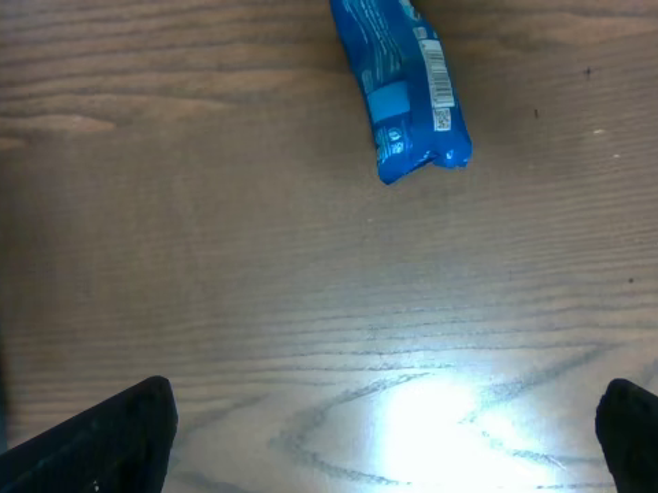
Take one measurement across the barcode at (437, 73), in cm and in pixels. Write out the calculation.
True span ≈ 3.6 cm
Edge pixels: (431, 40), (444, 107)
Apparent span = √((444 - 431)² + (107 - 40)²) = 68 px
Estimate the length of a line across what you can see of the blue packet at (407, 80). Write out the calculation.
True span ≈ 4.6 cm
Edge pixels: (362, 93), (447, 69)
Apparent span = √((447 - 362)² + (93 - 69)²) = 88 px
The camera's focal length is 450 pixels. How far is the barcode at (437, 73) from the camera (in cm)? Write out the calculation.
Depth = focal length × true span / apparent span = 450 × 3.6 / 68 = 23.8 cm
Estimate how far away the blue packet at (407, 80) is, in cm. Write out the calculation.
Depth = focal length × true span / apparent span = 450 × 4.6 / 88 = 23.5 cm
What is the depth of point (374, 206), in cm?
27.2
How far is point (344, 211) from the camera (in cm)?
27.3
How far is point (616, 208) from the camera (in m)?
0.264
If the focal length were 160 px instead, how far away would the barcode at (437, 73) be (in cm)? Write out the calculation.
Depth = focal length × true span / apparent span = 160 × 3.6 / 68 = 8.5 cm
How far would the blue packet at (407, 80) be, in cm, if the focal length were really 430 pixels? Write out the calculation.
Depth = focal length × true span / apparent span = 430 × 4.6 / 88 = 22.5 cm
